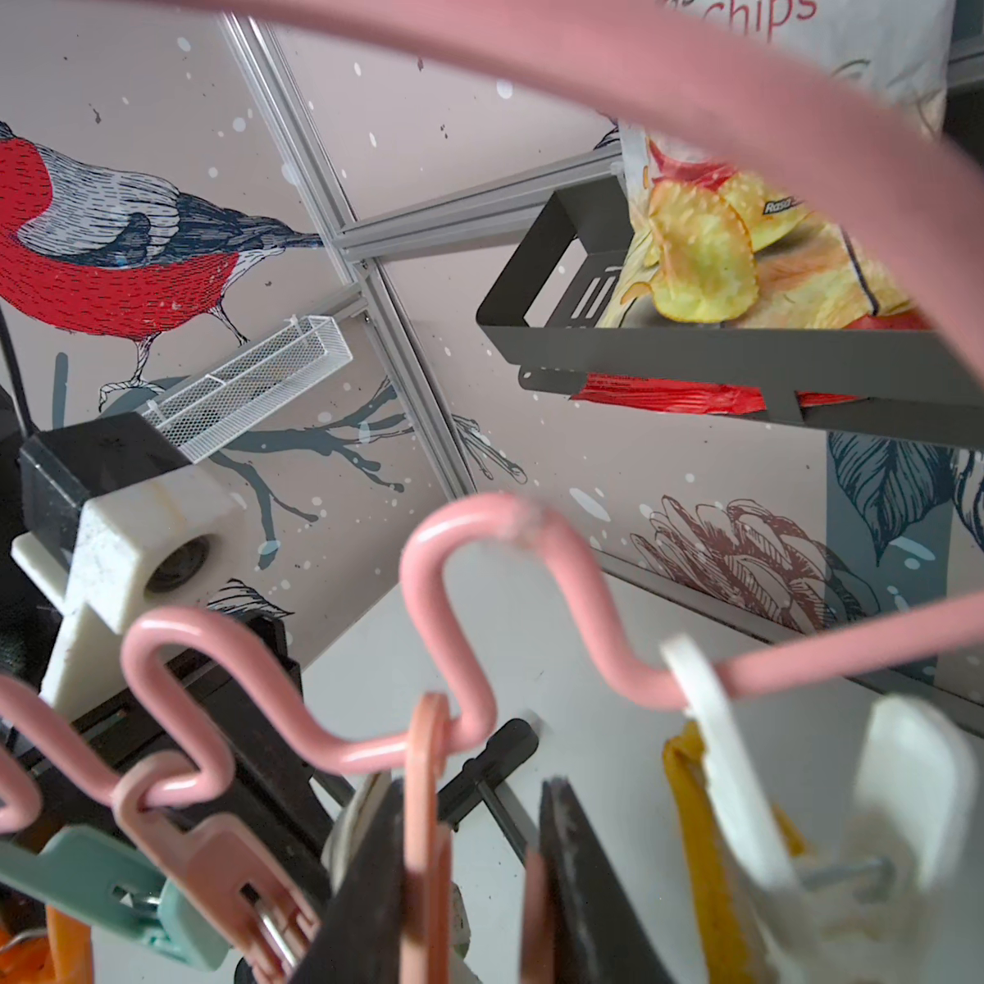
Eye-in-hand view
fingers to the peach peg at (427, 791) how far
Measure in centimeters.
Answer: 1.5 centimetres.
